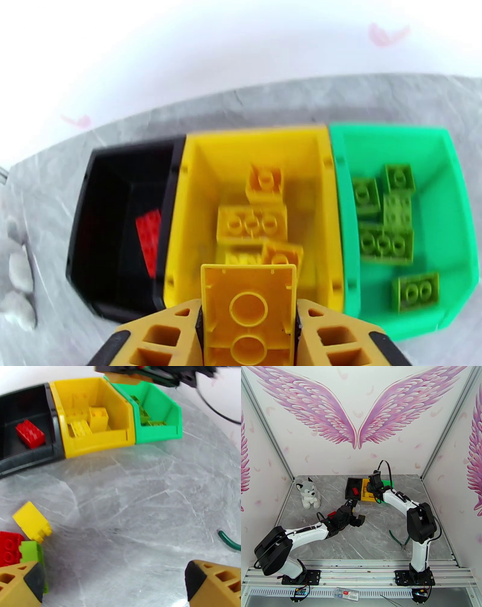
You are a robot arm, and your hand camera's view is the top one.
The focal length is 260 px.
Q1. Determine whether the spot at (448, 268) or the black bin @ (99, 198) is closer to the camera.
A1. the spot at (448, 268)

Q2. Relative to the camera, is the yellow brick @ (248, 308) farther off than the spot at (210, 170)?
A2. nope

Q3. Where along the depth axis is the spot at (167, 53), counting from the camera?
A3. 270 millimetres

Q4. Check which of the spot at (307, 202) and the spot at (215, 319) is farther from the camera.
A4. the spot at (307, 202)

Q5. What depth does the camera see the spot at (282, 151) at?
A5. 217 millimetres

Q6. What's the 3D distance the spot at (448, 268) to the yellow brick @ (248, 308)?
A6. 197 millimetres

Q7. Tell me how far into the scene the spot at (232, 14) sits, measured from the camera.
A7. 232 millimetres

